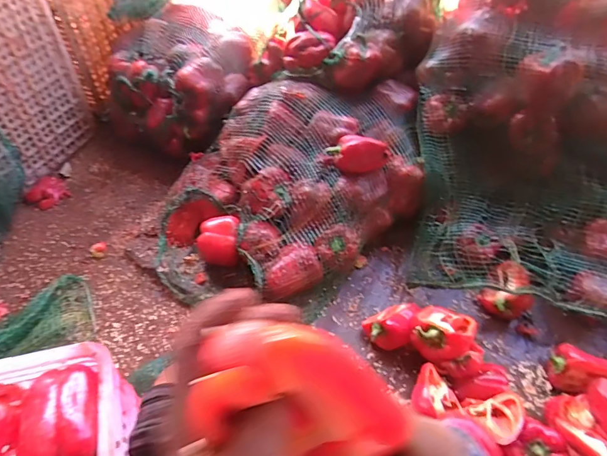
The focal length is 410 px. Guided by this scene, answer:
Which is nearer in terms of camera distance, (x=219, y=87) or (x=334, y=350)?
(x=334, y=350)

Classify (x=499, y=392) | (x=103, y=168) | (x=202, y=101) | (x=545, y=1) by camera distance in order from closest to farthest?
(x=499, y=392), (x=545, y=1), (x=202, y=101), (x=103, y=168)

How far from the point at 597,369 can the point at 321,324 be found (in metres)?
0.472

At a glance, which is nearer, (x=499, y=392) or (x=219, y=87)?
(x=499, y=392)

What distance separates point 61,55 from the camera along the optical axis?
0.959m

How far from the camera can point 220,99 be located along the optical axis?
94.7 cm

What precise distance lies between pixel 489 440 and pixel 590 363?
0.310m

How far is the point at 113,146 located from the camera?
1137 mm

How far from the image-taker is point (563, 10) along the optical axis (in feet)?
2.549

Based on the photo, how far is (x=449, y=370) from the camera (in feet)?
2.335

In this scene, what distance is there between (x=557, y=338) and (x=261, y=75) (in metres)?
0.872

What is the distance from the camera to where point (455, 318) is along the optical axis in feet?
2.566

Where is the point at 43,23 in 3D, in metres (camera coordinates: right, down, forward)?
(-0.599, -0.471, 0.887)

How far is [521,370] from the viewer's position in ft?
2.608

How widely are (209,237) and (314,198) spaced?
22.9cm

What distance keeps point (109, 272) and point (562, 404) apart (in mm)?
892

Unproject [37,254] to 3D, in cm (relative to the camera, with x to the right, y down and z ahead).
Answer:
(-62.0, 6.1, 89.4)

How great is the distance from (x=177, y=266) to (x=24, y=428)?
0.476 metres

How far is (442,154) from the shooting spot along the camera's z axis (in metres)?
0.850

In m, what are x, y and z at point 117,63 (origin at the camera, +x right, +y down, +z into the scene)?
(-0.481, -0.426, 1.013)

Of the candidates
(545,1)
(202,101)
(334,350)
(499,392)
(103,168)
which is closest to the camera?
(334,350)

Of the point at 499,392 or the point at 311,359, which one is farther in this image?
the point at 499,392

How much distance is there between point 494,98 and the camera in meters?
0.836
